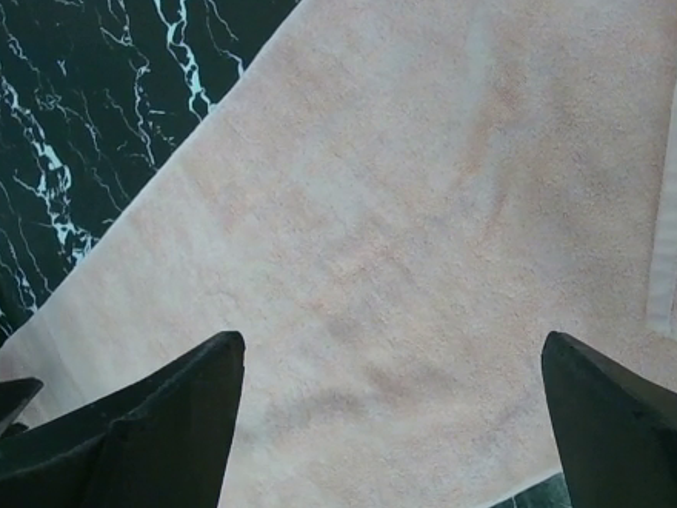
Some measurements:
Pixel (545, 239) closer than 6 inches to the lens?
(a) Yes (b) No
b
Next: depth of pixel (146, 242) minus depth of pixel (433, 299).
(a) 3.3 inches (b) 5.9 inches
b
I'd like to know the distance between pixel (433, 299) and pixel (613, 407).
(a) 19.3 inches (b) 11.1 inches
b
Of the two, pixel (613, 407) and pixel (610, 213), which one is farther back?
(a) pixel (610, 213) (b) pixel (613, 407)
a
For this image, is pixel (510, 26) less than 30 inches away from the camera?
(a) Yes (b) No
a
Please report the distance between the lens and pixel (96, 57).
(a) 21.1 inches (b) 104.6 inches (c) 36.0 inches (d) 61.4 inches
a
